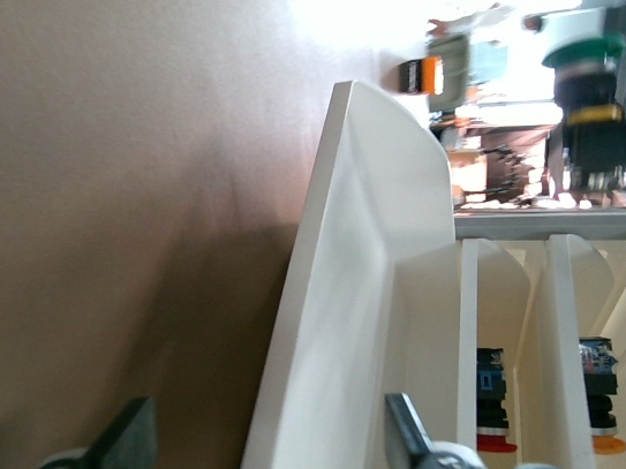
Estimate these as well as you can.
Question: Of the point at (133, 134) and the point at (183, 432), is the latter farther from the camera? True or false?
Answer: True.

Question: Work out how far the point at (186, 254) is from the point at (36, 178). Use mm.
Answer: 102 millimetres.

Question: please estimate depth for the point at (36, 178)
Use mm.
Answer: 164 millimetres.

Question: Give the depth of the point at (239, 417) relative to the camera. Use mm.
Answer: 319 millimetres.

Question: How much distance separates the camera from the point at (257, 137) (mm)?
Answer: 338 millimetres.

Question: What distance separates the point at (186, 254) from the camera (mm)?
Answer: 255 millimetres.

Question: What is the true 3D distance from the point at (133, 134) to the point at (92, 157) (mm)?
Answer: 29 millimetres.

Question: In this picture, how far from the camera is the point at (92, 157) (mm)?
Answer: 189 millimetres.

